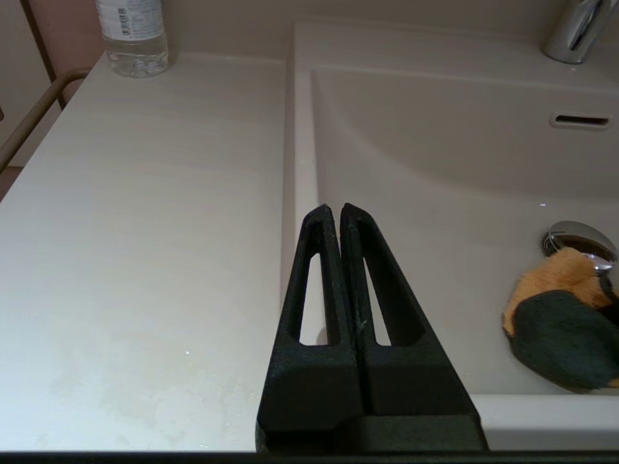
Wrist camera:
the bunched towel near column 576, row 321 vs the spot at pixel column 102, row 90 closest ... bunched towel near column 576, row 321
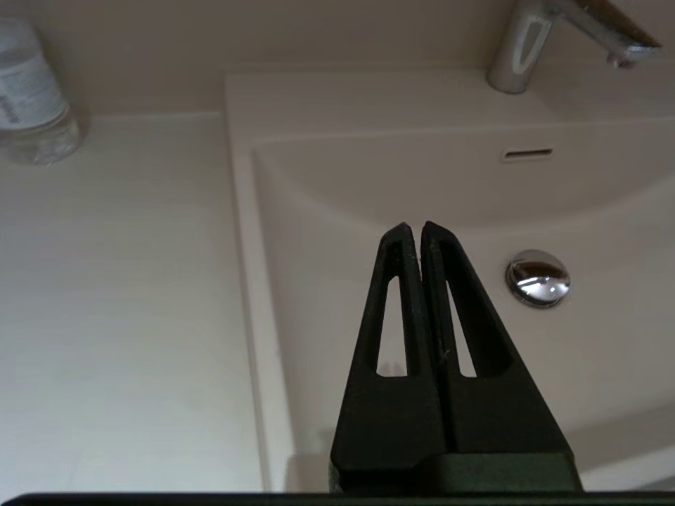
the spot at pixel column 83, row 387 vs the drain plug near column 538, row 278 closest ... spot at pixel column 83, row 387
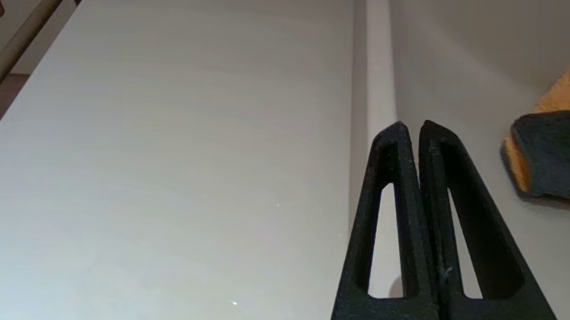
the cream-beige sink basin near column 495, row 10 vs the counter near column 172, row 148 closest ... counter
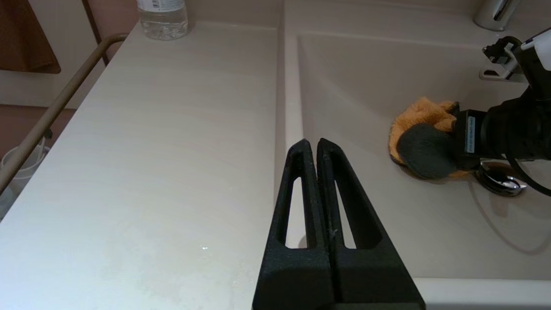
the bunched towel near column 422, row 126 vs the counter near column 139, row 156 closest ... counter
